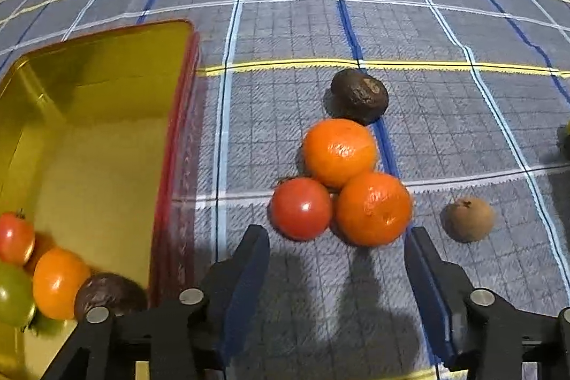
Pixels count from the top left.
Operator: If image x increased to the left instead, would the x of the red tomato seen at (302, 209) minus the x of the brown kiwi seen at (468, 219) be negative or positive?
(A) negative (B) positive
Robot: (B) positive
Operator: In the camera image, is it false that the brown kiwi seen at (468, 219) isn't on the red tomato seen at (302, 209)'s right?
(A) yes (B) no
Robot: (A) yes
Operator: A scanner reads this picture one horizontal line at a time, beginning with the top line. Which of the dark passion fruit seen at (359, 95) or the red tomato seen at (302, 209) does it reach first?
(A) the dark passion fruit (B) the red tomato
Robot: (A) the dark passion fruit
